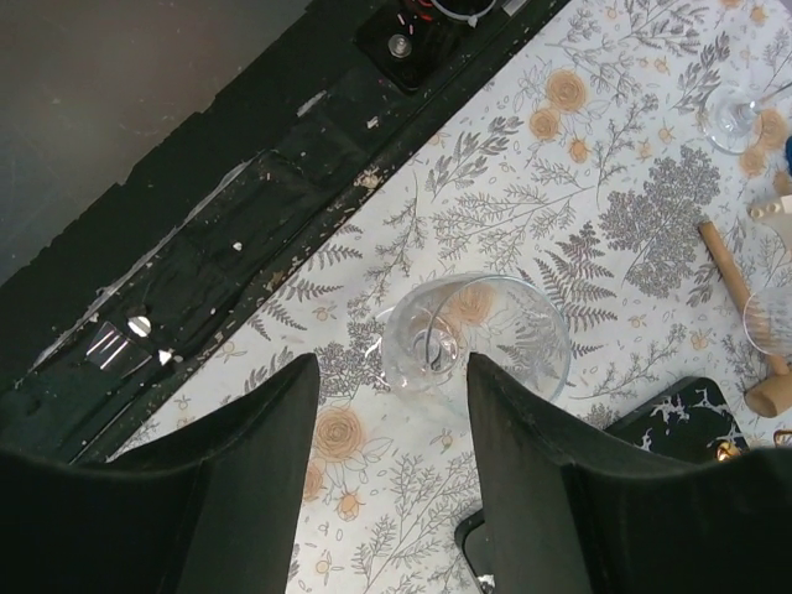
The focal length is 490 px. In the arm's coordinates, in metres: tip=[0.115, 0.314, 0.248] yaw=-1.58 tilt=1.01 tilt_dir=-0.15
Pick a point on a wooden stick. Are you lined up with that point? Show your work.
Wooden stick: pixel (735, 284)
Where the gripper would land if lowered straight down: (328, 362)
Error right in the image ≈ 0.366 m
Error up in the image ≈ 0.073 m
Image right, in the arm's axes = (cos(yaw), sin(yaw)) = (cos(-1.58), sin(-1.58)) = (-0.009, -1.000)
Image up, in the arm's axes = (-sin(yaw), cos(yaw)) = (1.000, -0.009)
Move = error right × image right + error up × image up = 0.366 × (-0.009, -1.000) + 0.073 × (1.000, -0.009) = (0.070, -0.367) m
Target = tip + move = (0.115, 0.314) + (0.070, -0.367) = (0.185, -0.053) m
Length of the move = √(0.070² + (-0.367)²) = 0.374 m
Lined up (within 0.02 m)? 0.374 ≥ 0.02, so no
